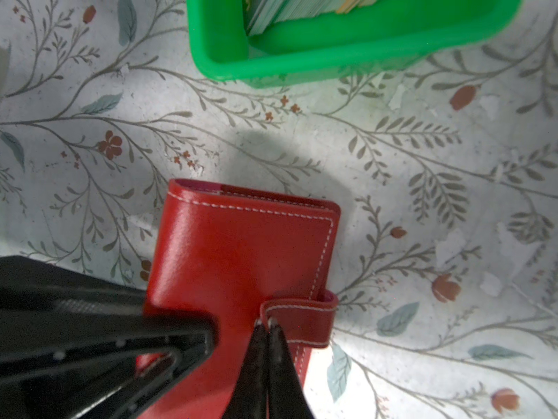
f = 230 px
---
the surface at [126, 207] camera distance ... 134 mm.
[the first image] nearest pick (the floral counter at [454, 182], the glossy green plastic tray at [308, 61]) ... The glossy green plastic tray.
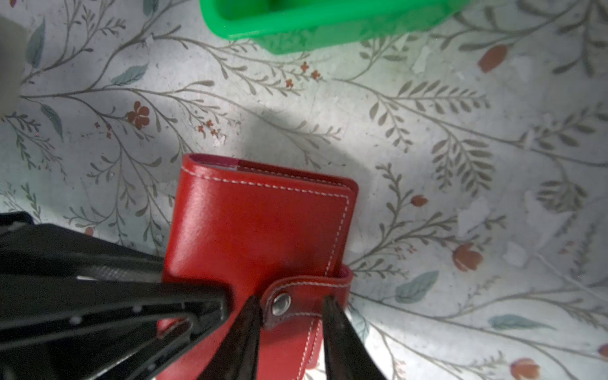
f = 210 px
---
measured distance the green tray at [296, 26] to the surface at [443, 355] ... 151 mm.
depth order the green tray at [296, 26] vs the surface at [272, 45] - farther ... The surface at [272, 45].
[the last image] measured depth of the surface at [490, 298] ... 98 mm.
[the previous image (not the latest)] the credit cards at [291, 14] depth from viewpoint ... 100 mm.
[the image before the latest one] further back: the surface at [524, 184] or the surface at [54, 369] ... The surface at [524, 184].
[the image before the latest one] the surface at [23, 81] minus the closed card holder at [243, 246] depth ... 45 mm.
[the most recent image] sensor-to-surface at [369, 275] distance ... 110 mm.
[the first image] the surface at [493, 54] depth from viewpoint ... 99 mm.
